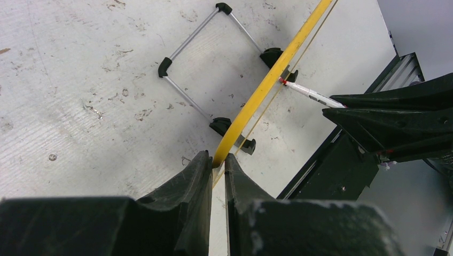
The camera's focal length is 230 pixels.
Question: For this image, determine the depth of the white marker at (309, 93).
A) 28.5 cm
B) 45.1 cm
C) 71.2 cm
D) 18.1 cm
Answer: A)

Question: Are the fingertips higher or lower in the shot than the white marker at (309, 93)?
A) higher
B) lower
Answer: B)

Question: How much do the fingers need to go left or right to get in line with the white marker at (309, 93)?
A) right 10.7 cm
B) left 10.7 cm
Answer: A)

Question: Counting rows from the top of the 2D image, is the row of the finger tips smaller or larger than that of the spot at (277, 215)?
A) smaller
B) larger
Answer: A)

